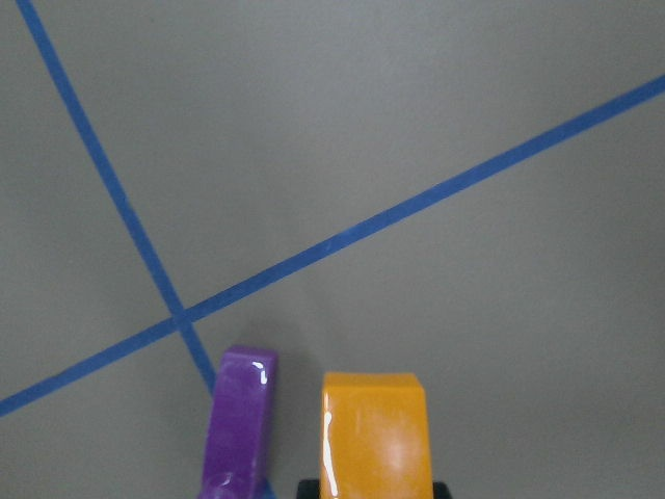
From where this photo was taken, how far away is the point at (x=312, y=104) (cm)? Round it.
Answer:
31 cm.
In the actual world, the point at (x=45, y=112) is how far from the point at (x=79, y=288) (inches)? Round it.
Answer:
5 in.
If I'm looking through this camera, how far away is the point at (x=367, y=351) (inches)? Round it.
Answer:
12 in.
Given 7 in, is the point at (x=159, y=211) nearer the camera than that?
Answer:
No.
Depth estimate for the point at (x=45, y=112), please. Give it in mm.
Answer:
322 mm.
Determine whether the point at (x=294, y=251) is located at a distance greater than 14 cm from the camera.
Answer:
Yes.
